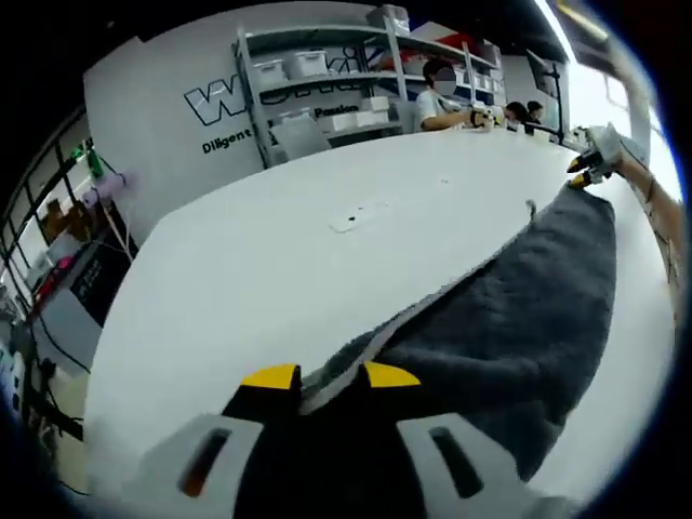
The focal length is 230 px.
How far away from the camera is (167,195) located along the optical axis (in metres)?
1.716

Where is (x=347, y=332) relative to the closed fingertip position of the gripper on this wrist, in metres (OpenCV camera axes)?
(0.007, 0.011, 0.063)

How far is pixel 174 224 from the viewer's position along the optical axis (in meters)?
0.590

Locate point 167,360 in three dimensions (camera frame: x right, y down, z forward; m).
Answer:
(-0.197, 0.112, 0.180)

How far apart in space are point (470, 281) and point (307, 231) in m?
0.244

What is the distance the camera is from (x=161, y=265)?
0.373m

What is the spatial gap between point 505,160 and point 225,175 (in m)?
2.286

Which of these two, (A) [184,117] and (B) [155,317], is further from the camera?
(A) [184,117]

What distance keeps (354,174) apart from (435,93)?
134.8 centimetres

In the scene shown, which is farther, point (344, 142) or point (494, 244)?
point (344, 142)

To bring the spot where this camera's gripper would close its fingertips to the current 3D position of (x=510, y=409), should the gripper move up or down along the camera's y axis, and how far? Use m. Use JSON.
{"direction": "down", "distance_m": 0.044}

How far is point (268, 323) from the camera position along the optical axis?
21.0 centimetres

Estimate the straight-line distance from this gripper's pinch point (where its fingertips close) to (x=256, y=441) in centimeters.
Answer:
7.9

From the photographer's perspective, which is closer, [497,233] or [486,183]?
[497,233]

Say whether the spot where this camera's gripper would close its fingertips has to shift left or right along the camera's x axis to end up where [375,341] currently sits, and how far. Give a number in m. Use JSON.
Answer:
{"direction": "right", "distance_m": 0.024}

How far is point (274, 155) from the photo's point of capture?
1.887 metres

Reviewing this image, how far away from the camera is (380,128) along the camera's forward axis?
1951mm

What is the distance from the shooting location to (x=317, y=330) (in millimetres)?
195

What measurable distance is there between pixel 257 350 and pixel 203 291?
0.493 feet

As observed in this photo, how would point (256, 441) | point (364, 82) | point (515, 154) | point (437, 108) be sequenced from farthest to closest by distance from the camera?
point (364, 82) > point (437, 108) > point (515, 154) > point (256, 441)

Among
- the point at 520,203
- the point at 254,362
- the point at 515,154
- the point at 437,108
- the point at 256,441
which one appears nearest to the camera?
the point at 256,441

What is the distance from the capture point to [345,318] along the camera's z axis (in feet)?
0.660

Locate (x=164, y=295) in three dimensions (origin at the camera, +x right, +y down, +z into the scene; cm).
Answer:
(-28.6, 5.6, 28.1)

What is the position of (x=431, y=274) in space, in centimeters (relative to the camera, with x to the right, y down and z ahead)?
(9.3, 1.4, 22.4)

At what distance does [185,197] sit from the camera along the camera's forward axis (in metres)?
1.835

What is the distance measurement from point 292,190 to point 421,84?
286.6 centimetres

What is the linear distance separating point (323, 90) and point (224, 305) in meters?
2.512
